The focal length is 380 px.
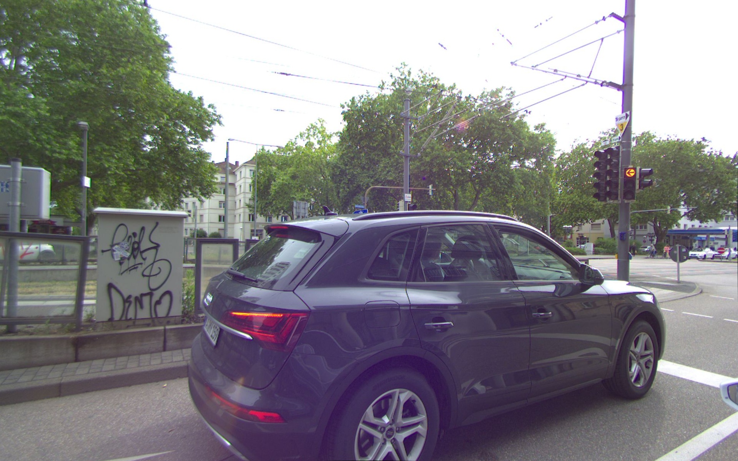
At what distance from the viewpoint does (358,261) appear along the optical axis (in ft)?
7.51

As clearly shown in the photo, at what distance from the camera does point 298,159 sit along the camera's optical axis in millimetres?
56807

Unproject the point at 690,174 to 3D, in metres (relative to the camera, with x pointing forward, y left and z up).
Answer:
(60.60, -50.97, 9.09)

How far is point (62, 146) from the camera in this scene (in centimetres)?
2166

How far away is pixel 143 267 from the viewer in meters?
4.10

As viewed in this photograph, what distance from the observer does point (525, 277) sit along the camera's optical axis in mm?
2810

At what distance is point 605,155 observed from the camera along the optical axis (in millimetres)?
9779

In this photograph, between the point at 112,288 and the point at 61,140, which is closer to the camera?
the point at 112,288

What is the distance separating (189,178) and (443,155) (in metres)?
22.6

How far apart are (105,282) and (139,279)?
31cm

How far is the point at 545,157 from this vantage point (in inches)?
1603

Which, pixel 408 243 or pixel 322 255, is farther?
pixel 408 243

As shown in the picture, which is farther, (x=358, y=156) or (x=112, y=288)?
(x=358, y=156)

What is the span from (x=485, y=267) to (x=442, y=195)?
52750mm

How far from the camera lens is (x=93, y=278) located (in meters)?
3.90

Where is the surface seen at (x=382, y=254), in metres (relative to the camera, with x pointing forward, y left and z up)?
(2.41, -0.07, -0.13)

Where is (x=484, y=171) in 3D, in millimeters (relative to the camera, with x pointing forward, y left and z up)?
(36767, -10935, 5794)

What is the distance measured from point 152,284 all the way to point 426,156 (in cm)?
3311

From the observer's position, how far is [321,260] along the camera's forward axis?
2.16m

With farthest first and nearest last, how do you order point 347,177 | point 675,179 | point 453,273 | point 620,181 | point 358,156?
point 675,179 → point 347,177 → point 358,156 → point 620,181 → point 453,273

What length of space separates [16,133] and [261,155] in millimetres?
45367

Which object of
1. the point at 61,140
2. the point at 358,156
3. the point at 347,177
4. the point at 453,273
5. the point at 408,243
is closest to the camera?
the point at 408,243

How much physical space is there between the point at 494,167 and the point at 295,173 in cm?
3484
